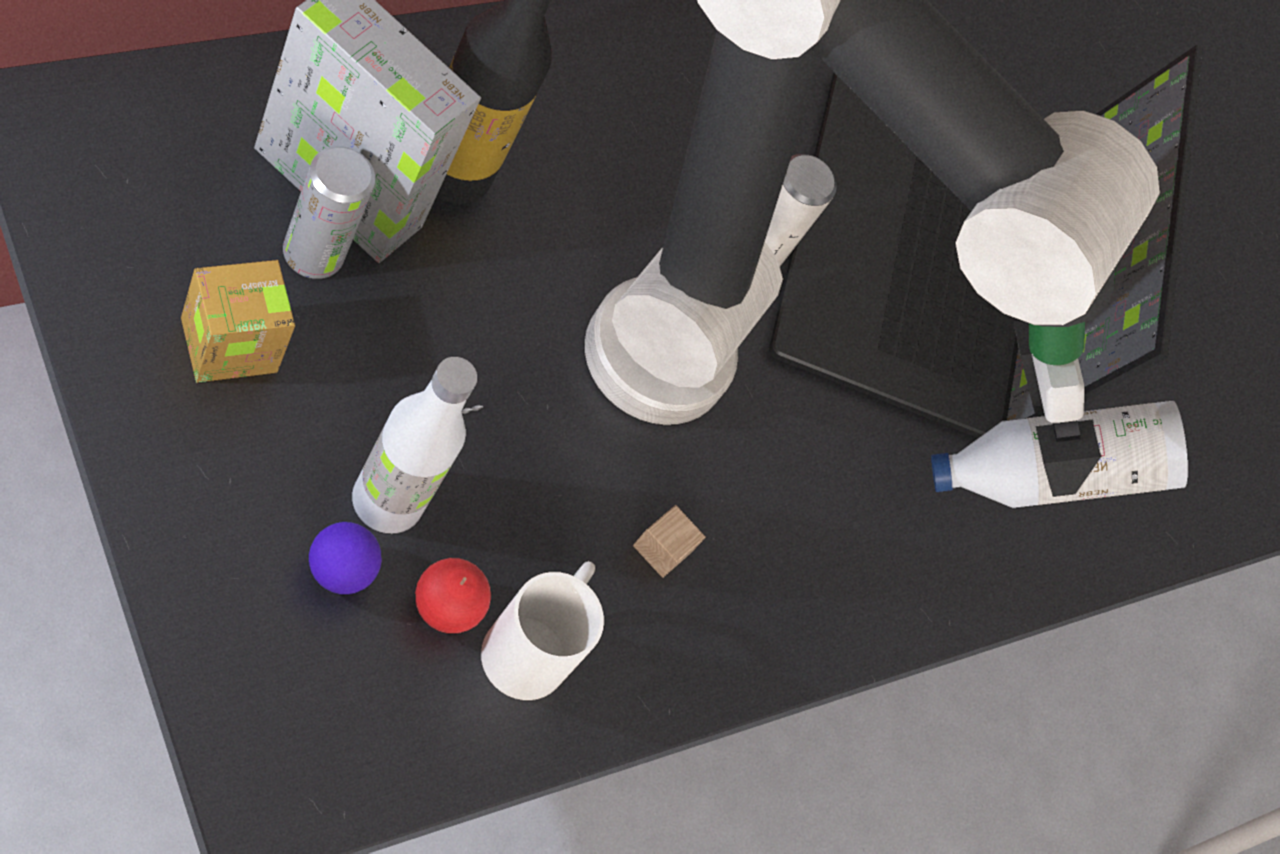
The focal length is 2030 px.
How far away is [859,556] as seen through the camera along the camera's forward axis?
1.797m

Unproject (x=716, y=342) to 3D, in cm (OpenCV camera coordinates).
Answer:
(6.3, -6.9, 166.6)

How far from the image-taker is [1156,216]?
1.818m

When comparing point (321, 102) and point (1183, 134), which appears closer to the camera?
point (321, 102)

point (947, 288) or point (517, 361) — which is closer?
point (517, 361)

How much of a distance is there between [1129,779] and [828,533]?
978 millimetres

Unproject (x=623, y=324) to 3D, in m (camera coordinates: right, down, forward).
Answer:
(-0.014, -0.086, 1.707)

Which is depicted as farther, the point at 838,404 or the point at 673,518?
the point at 838,404

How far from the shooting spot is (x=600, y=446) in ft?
5.772

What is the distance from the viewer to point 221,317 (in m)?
1.598

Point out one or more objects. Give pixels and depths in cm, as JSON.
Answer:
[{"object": "mug", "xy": [550, 627], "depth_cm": 166.4}, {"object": "bottle", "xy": [1122, 468], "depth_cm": 157.7}]

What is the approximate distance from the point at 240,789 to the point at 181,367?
355mm

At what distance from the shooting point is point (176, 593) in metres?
1.580

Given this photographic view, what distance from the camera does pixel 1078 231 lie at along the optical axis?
1.341 metres

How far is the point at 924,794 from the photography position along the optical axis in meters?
2.481

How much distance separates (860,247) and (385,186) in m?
0.489

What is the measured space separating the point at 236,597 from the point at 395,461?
0.567 ft

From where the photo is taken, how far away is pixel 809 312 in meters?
1.878
